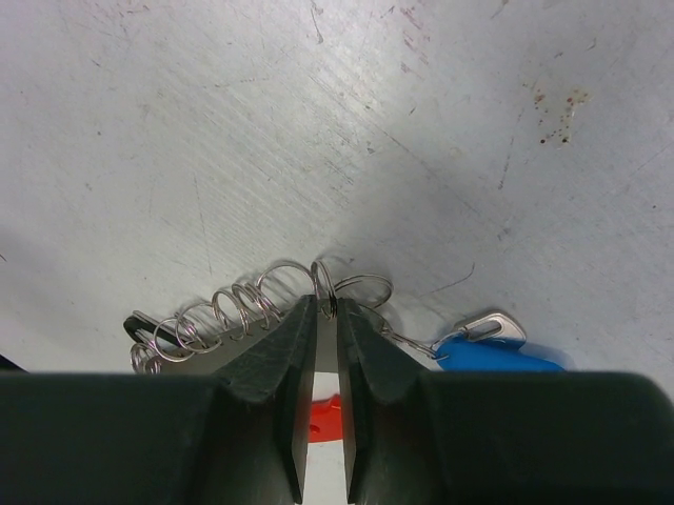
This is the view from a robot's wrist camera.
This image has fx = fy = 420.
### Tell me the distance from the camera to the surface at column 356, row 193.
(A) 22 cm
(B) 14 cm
B

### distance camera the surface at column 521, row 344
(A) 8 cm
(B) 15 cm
B

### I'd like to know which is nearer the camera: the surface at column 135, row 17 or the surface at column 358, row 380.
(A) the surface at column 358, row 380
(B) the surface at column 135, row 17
A

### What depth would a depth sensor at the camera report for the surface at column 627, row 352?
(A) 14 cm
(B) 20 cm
A

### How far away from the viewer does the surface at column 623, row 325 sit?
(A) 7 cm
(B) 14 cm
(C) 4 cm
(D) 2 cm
B

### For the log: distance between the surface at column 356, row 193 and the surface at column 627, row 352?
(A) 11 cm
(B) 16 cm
A

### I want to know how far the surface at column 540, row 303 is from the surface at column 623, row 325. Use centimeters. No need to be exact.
3 cm

